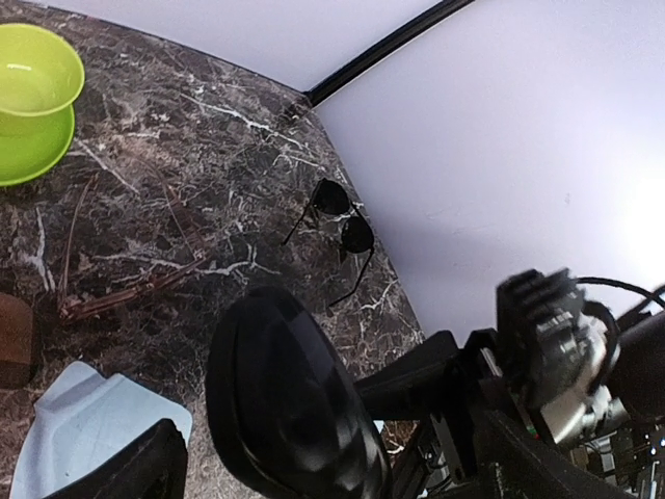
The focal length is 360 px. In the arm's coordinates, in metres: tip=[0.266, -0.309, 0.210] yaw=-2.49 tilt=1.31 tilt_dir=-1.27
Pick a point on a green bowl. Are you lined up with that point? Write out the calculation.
Green bowl: pixel (43, 73)
Going straight down, the gripper lands at: (332, 439)
Error right in the image ≈ -0.198 m
Error up in the image ≈ 0.257 m
Image right, in the arm's axes = (cos(yaw), sin(yaw)) = (cos(-2.49), sin(-2.49)) = (-0.795, -0.606)
Image up, in the arm's axes = (-sin(yaw), cos(yaw)) = (0.606, -0.795)
Move = error right × image right + error up × image up = -0.198 × (-0.795, -0.606) + 0.257 × (0.606, -0.795) = (0.313, -0.084) m
Target = tip + move = (0.266, -0.309) + (0.313, -0.084) = (0.579, -0.393) m
Distance to move = √(0.313² + (-0.084)²) = 0.324 m
Lined up (within 0.02 m)? 0.324 ≥ 0.02, so no
